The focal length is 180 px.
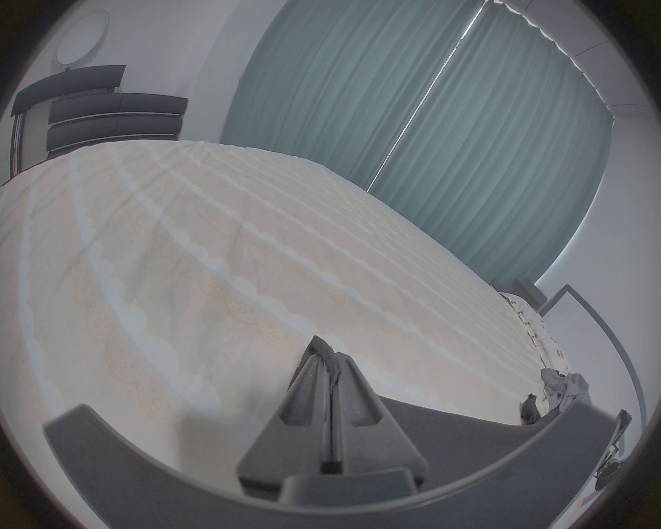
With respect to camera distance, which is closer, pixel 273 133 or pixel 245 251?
pixel 245 251

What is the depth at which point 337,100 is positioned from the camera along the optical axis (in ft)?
3.391

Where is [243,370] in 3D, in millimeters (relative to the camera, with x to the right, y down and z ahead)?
(-49, 61, 88)

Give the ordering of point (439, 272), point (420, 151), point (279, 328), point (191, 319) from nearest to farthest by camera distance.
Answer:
1. point (191, 319)
2. point (279, 328)
3. point (439, 272)
4. point (420, 151)

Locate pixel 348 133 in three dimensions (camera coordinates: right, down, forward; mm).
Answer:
(142, -961, 1131)

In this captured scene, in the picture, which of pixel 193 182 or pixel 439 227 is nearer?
pixel 193 182

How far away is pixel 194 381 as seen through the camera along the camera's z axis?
70 millimetres

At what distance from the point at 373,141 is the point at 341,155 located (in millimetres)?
256

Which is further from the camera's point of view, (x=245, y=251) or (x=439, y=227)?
(x=439, y=227)

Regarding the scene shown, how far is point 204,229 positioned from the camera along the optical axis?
157 millimetres

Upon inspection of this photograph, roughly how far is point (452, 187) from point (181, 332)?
1496mm

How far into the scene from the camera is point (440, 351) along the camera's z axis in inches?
7.31

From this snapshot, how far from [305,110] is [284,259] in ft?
5.057

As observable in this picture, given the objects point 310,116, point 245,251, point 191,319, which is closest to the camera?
point 191,319

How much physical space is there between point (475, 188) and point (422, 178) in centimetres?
40.6

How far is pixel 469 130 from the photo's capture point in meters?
0.848

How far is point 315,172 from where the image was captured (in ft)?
2.316

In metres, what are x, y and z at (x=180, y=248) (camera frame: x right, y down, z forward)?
(-0.128, -0.015, 0.126)

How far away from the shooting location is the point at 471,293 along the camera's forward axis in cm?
48.3

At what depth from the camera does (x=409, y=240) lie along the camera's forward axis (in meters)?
0.548

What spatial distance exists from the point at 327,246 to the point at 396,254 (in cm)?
18.8

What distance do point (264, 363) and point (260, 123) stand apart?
185.9 centimetres

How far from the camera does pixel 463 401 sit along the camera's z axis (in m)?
0.137
